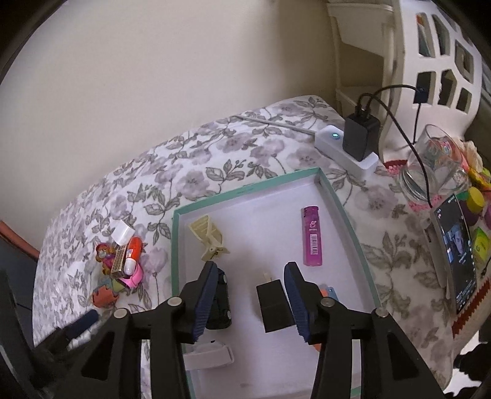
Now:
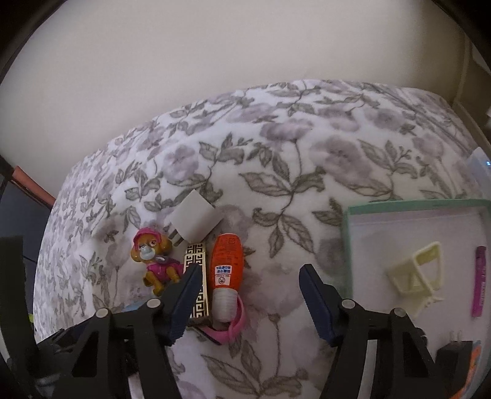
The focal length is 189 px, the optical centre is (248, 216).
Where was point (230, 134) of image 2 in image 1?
[141, 184]
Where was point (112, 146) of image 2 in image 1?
[80, 199]
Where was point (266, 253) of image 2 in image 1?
[152, 243]
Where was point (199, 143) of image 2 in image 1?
[127, 192]
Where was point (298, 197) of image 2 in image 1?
[167, 212]
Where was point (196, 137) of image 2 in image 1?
[126, 189]
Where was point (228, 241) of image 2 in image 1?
[133, 240]
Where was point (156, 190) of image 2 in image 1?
[107, 224]
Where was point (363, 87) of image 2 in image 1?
[229, 121]
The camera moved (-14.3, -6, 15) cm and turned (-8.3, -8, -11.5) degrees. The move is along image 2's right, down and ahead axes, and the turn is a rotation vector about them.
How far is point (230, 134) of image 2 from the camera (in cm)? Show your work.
In image 1: (141, 184)
Lens distortion: too large to triangulate
Depth by eye ~ 24.7 cm
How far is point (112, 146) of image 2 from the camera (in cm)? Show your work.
In image 1: (80, 199)
Lens distortion: too large to triangulate
Depth by eye ~ 39.6 cm
